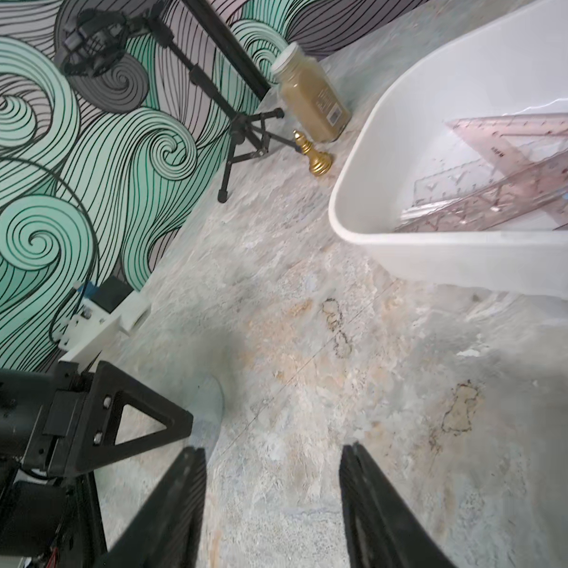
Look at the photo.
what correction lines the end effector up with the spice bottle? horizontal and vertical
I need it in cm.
4.3 centimeters right, 10.4 centimeters up
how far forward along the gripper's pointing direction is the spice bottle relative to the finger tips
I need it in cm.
35.3 centimeters
